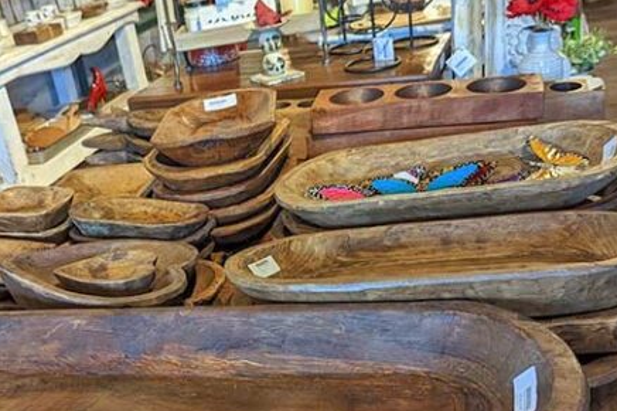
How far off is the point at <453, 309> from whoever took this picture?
Depth: 4.3 ft.

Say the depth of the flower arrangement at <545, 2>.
Looks like 7.1 ft.

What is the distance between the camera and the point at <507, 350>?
4.1 ft from the camera.

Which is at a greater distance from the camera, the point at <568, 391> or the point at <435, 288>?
The point at <435, 288> is the farther one.

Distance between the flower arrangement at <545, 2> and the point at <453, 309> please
Around 3.7 ft.

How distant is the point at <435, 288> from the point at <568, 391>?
Just about 0.8 ft.

